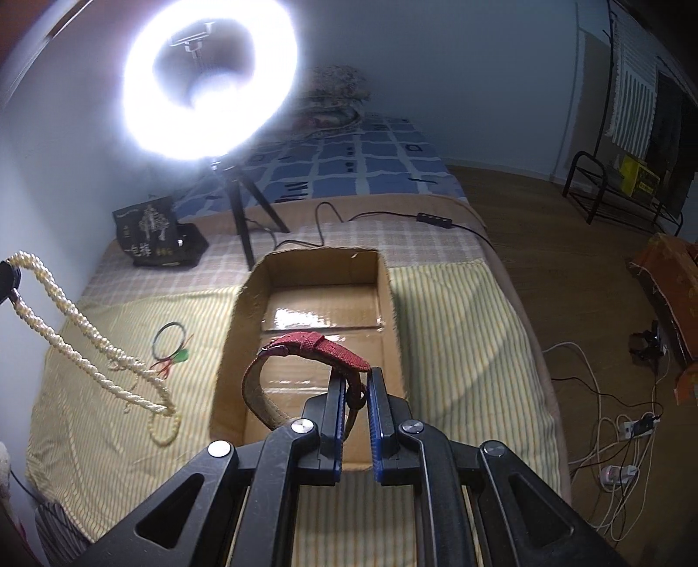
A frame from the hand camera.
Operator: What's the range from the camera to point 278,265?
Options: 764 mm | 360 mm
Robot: 360 mm
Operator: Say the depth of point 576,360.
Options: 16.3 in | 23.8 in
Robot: 23.8 in
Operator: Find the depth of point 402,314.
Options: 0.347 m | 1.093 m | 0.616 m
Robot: 0.347 m
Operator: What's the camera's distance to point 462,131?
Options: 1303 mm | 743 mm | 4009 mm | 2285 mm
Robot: 1303 mm
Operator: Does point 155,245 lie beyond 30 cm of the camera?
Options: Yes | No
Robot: Yes
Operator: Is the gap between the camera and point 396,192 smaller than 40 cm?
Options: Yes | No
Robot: No
